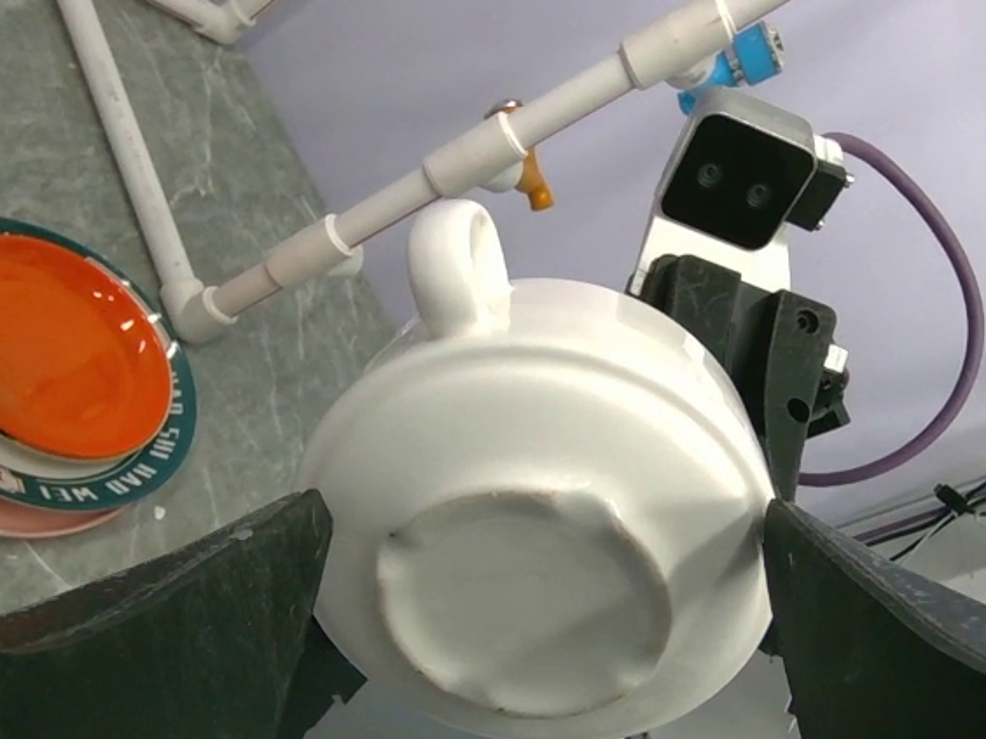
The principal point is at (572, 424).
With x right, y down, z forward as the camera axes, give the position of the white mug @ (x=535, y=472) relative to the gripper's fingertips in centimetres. -0.1, -0.9, -1.1
